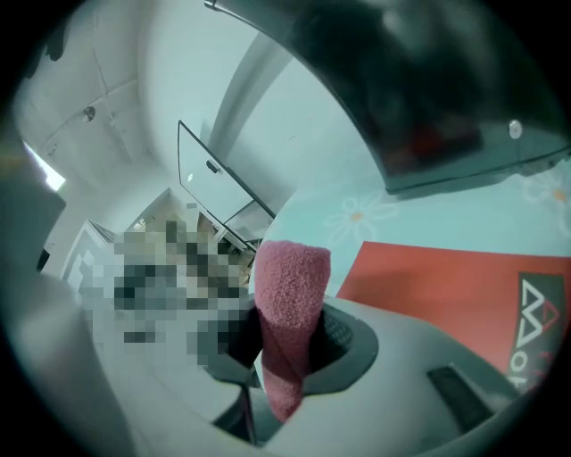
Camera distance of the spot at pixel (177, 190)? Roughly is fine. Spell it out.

two thousand sixty-seven millimetres

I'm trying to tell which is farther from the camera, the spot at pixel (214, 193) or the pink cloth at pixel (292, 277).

the spot at pixel (214, 193)

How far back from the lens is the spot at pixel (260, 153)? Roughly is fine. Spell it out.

nine hundred sixty-eight millimetres

